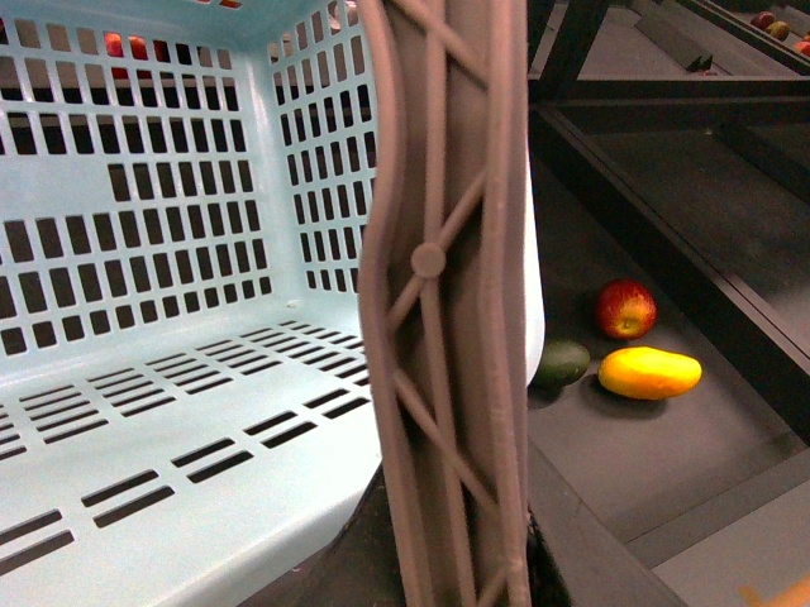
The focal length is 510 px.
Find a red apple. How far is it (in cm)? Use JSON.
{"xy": [627, 309], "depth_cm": 67.9}
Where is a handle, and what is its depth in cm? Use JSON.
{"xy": [443, 316], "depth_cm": 7.1}
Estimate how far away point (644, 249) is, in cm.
84.1
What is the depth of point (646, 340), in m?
0.71
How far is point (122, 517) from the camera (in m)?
0.17
